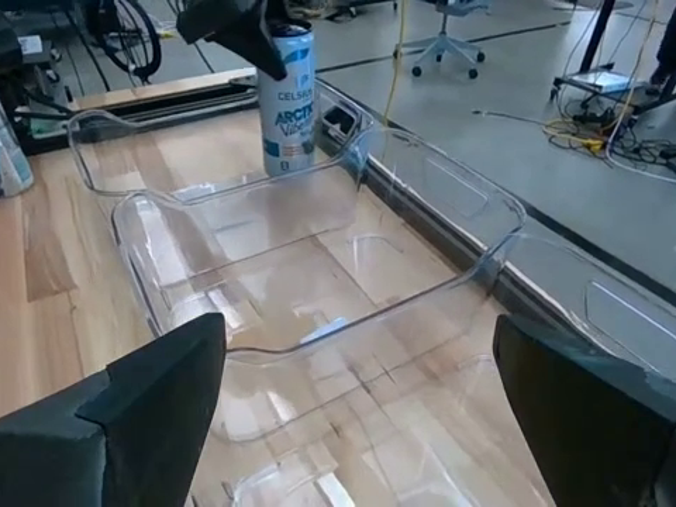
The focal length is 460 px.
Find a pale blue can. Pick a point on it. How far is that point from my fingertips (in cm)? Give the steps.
Where the fingertips would meet: pixel (362, 334), depth ≈ 10.9 cm
Pale blue can: pixel (288, 97), depth ≈ 45.1 cm
Ahead = object depth - fingertip depth = 45.1 - 10.9 = 34.2 cm
Right of the fingertips ≈ -4.0 cm
Down from the fingertips ≈ -17.4 cm
Distance = sqrt(ahead^2 + right^2 + down^2) = sqrt(34.2^2 + (-4.0)^2 + (-17.4)^2) = 38.6 cm
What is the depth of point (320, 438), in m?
0.300
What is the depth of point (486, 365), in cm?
34.3
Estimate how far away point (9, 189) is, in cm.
51.2
